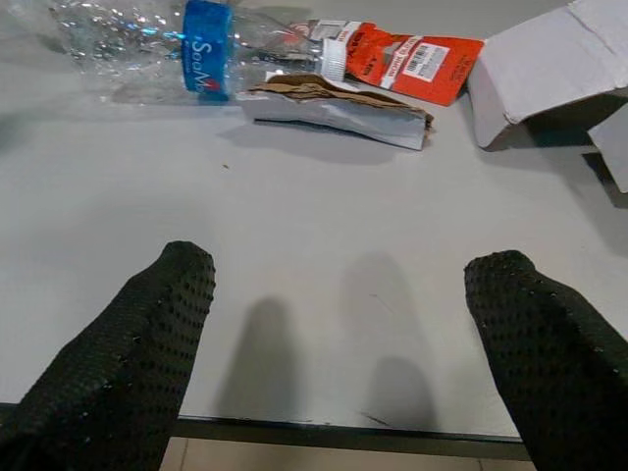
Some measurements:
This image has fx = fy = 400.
As far as I can tell, pixel (387, 145) is 0.194 meters from the camera.
Relative to the camera, the bottle at (168, 40) sits at a depth of 0.215 meters.
The estimated distance from pixel (387, 145) to the bottle at (168, 40) is 0.134 meters.
